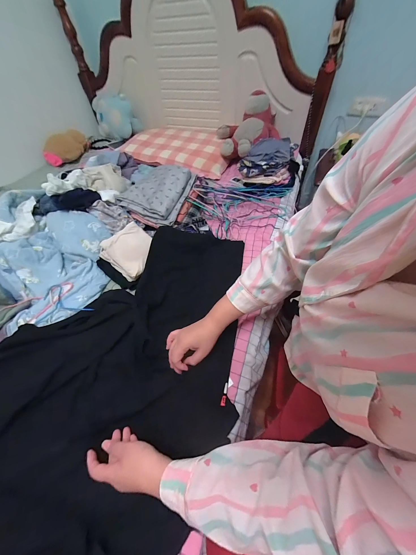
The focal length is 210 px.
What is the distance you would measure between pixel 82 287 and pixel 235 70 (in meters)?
1.252

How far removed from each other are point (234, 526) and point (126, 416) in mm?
284

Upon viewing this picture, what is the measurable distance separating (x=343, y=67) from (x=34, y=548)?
171.9 cm

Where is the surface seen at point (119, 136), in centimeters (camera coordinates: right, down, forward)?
(-62.3, -99.2, 149.3)

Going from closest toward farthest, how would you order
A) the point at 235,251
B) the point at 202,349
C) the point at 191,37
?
the point at 202,349, the point at 235,251, the point at 191,37

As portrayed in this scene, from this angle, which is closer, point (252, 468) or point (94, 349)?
point (252, 468)

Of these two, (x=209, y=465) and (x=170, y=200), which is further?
(x=170, y=200)

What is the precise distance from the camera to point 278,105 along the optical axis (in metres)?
1.132

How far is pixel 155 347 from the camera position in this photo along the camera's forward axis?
56.6 cm

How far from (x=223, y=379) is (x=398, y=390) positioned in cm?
37.0

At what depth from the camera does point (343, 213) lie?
0.286m

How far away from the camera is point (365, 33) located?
2.801 ft

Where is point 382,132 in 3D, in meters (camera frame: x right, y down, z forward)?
(0.183, -0.153, 0.222)

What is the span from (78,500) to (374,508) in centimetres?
45.6

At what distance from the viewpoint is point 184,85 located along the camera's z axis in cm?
117.9

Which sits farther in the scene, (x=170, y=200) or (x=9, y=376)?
(x=170, y=200)

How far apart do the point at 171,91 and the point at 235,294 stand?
54.69 inches

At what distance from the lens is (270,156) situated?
0.889 meters

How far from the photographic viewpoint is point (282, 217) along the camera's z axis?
869 millimetres

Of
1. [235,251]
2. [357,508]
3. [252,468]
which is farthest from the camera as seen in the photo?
[235,251]

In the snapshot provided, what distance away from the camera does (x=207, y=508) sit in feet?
0.899

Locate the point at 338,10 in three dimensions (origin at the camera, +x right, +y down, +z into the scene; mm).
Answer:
(494, -1013, 801)

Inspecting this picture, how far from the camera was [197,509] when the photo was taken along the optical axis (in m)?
0.275
